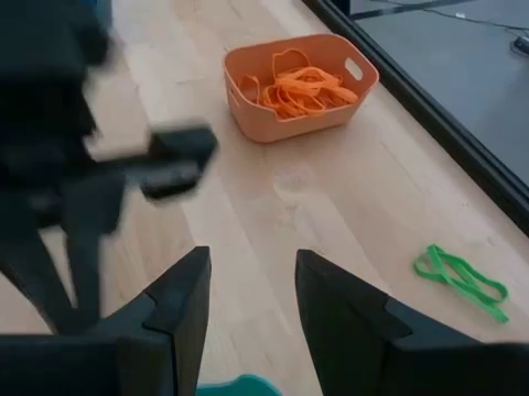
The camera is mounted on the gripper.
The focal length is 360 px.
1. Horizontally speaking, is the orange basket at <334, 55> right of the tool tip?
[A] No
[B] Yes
[B] Yes
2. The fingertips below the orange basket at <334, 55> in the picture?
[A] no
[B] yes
[B] yes
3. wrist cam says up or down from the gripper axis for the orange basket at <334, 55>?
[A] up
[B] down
[A] up
